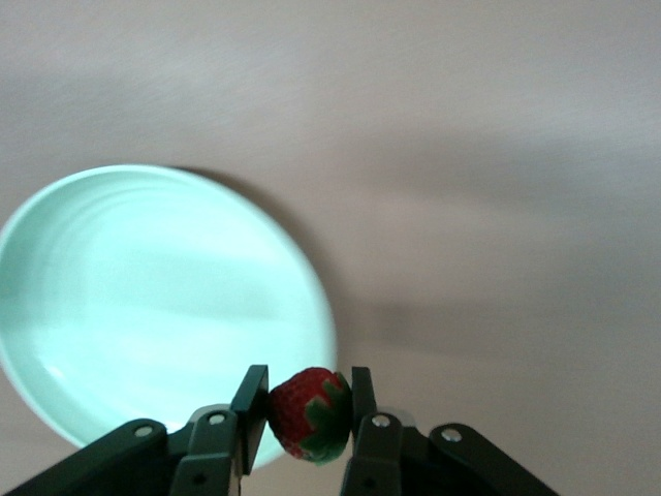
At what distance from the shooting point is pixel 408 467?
0.348ft

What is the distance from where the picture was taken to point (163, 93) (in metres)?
0.21

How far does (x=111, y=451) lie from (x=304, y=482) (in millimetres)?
218

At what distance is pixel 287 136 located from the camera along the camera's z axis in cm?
21.4

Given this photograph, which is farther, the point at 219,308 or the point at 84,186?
the point at 219,308

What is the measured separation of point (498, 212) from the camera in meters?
0.22

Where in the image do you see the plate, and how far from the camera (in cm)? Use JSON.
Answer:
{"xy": [125, 300], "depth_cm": 24.7}

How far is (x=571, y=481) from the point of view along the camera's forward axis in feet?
0.87

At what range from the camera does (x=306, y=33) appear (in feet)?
0.65

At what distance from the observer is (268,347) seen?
247 millimetres

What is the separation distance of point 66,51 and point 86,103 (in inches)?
1.05

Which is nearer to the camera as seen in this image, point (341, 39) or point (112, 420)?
point (341, 39)

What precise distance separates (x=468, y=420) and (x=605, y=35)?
0.742ft

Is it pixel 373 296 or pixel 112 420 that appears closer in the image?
pixel 373 296

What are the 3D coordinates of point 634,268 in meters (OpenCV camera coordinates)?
(0.167, 0.009, 0.220)

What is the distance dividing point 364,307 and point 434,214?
6.8 cm

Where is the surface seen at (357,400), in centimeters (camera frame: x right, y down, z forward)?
(0.8, 4.9, 13.3)

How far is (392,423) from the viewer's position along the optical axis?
0.12m

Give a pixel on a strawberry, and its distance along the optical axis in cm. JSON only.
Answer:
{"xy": [307, 414], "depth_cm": 13.2}
